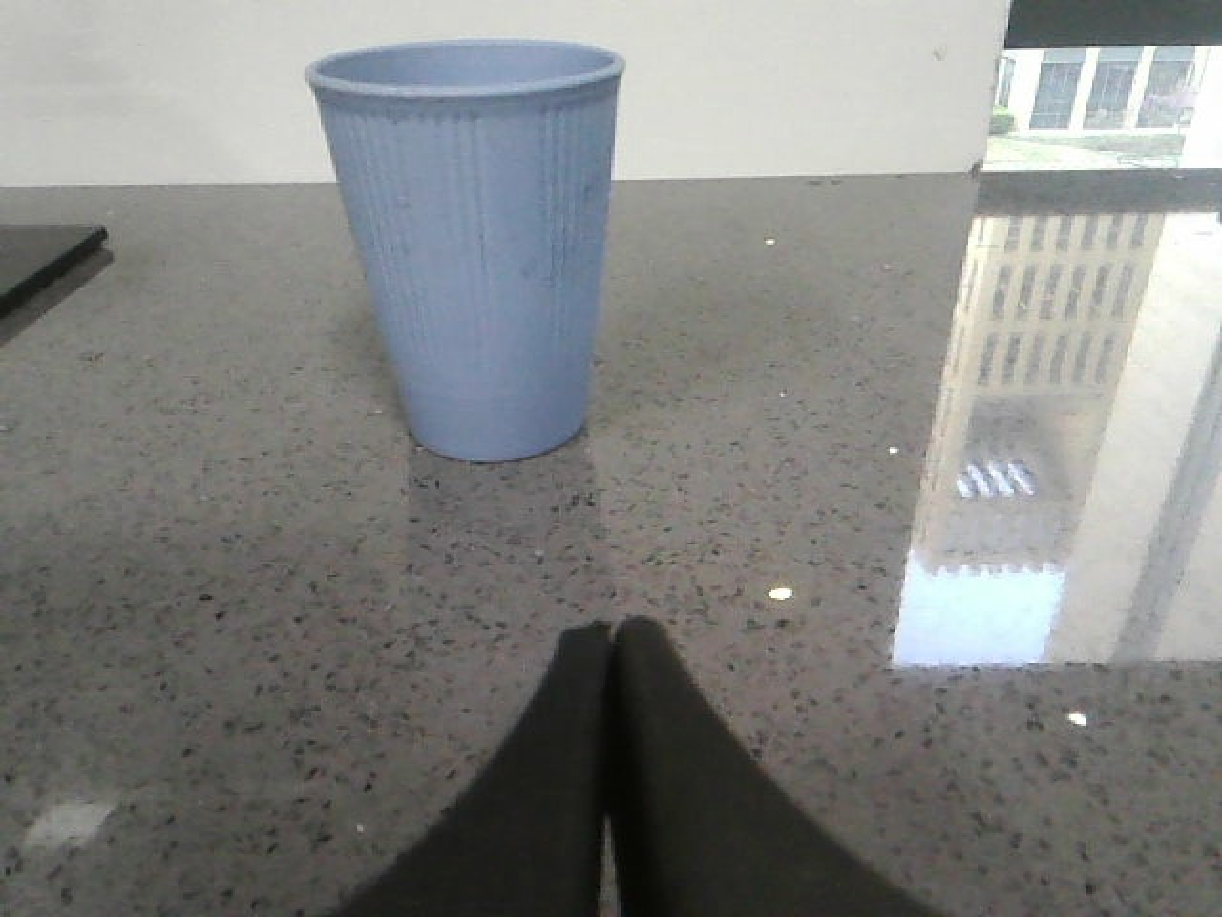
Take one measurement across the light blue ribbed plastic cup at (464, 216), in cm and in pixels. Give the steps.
True size ~ 12.4 cm
Endpoints: (464, 41), (464, 459)
Size in the image = 459 - 41 = 418 px
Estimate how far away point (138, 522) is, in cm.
25.4
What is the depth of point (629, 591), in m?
0.23
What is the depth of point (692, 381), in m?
0.33
